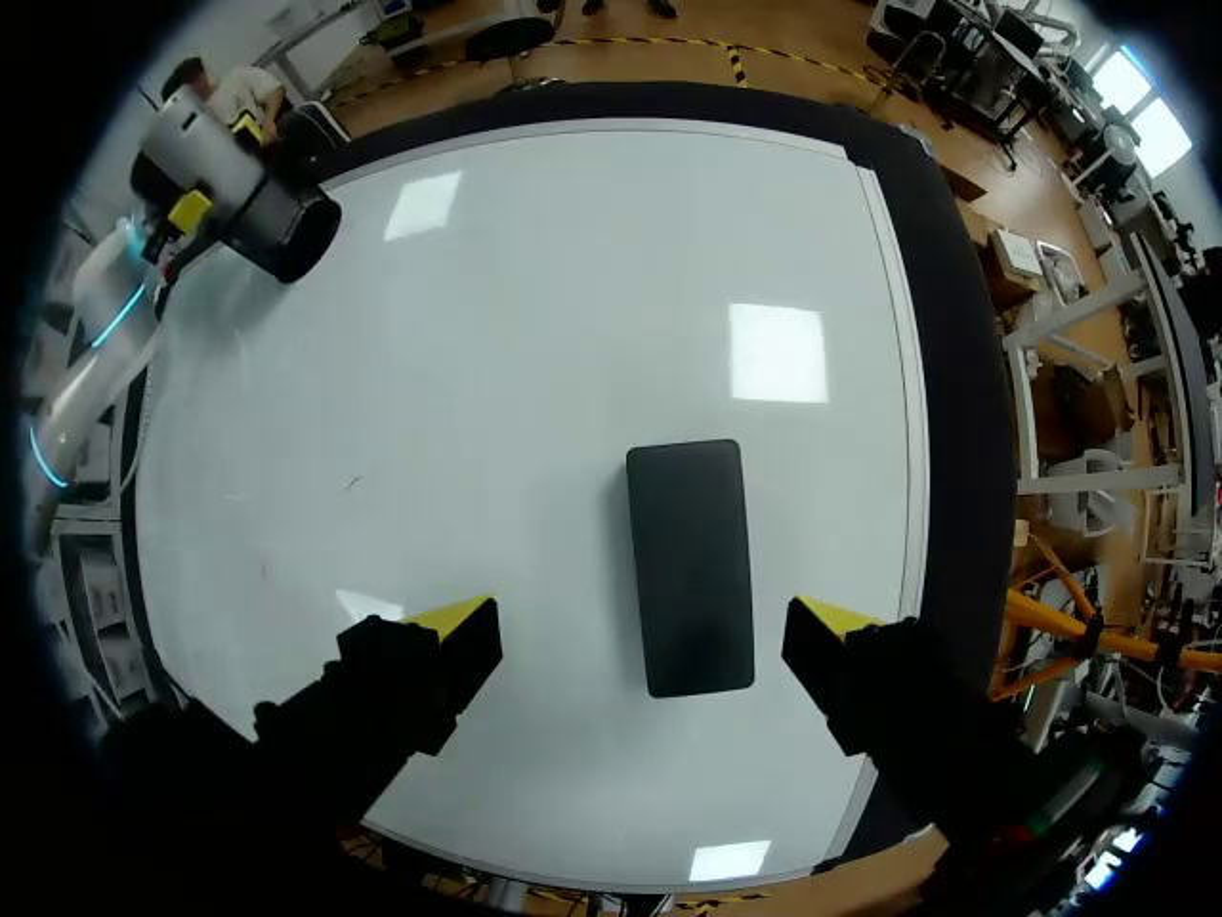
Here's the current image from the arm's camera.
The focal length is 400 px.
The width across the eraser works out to 4.5 cm.
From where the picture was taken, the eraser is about 15.2 cm away.
